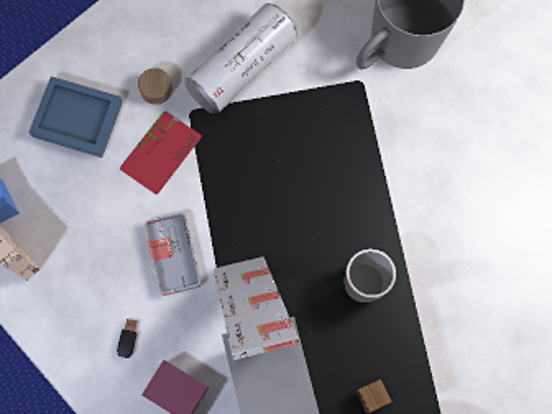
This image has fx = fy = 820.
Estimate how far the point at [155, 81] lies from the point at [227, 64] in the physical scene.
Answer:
8.9 cm
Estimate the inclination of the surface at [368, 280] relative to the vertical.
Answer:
90 degrees
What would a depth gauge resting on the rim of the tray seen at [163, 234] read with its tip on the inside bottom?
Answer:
1.0 cm
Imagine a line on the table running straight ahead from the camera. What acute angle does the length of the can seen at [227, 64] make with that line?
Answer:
40 degrees
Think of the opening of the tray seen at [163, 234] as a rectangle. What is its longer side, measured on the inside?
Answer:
8.0 cm
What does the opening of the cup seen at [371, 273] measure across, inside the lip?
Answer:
4.5 cm
